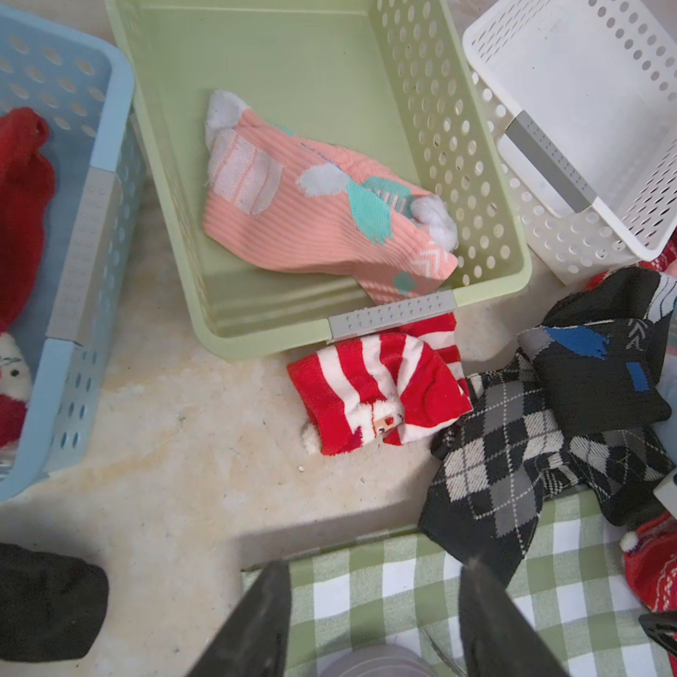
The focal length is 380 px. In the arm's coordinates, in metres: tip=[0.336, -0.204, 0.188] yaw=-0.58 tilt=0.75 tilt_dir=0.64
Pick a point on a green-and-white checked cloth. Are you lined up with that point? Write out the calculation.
Green-and-white checked cloth: at (372, 590)
Spot straight below the gripper: (287, 498)
Error right in the picture ≈ 0.056 m
Error up in the picture ≈ -0.055 m
Picture right, in the arm's axes = (cos(yaw), sin(yaw)) = (cos(-0.58), sin(-0.58)) = (0.836, -0.548)
Picture up, in the arm's axes = (-sin(yaw), cos(yaw)) = (0.548, 0.836)
Move = error right × picture right + error up × picture up = 0.056 × (0.836, -0.548) + (-0.055) × (0.548, 0.836) = (0.017, -0.077) m
Target = tip + move = (0.336, -0.204) + (0.017, -0.077) = (0.353, -0.281) m
Distance to move = √(0.017² + (-0.077)²) = 0.079 m
Lined up (within 0.02 m)? 0.079 ≥ 0.02, so no
